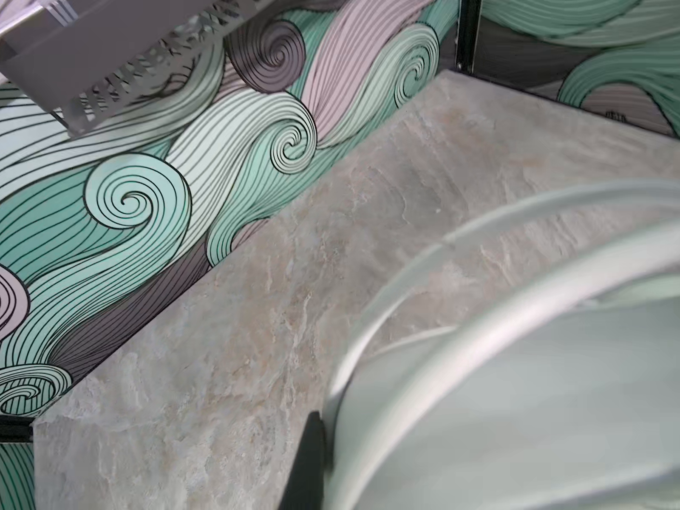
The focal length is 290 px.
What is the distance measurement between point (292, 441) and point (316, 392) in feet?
0.22

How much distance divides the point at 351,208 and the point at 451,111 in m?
0.30

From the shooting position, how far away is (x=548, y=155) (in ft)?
1.71

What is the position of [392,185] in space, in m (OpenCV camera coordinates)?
(0.103, -0.127, 0.576)

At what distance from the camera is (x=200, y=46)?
27.3cm

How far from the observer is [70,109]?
0.790 feet

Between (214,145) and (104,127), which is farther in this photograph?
(214,145)

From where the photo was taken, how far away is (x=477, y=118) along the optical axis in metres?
0.61

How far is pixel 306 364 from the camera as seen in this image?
44.0 cm

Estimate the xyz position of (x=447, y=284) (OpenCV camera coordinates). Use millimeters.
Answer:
(165, 44, 450)

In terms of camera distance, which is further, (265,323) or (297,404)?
(265,323)

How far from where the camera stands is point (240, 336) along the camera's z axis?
19.34 inches

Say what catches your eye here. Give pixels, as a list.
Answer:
- white band (469, 353)

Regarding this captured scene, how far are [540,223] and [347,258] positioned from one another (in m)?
0.31

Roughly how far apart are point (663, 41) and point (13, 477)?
1.28 metres

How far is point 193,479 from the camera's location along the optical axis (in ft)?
1.30

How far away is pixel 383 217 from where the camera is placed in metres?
0.54

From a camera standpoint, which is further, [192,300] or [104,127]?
[192,300]
